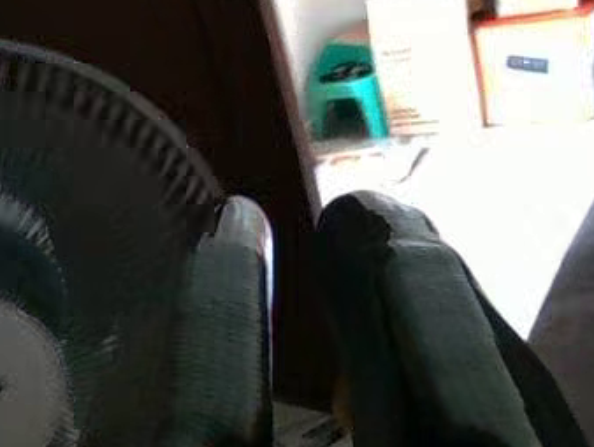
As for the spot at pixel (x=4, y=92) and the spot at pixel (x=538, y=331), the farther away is the spot at pixel (x=538, y=331).
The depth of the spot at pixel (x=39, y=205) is 15.8 inches.
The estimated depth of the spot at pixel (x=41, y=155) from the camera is 15.3 inches.
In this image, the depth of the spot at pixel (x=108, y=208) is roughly 15.9 inches.
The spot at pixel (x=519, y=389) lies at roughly 2.5 inches from the camera.
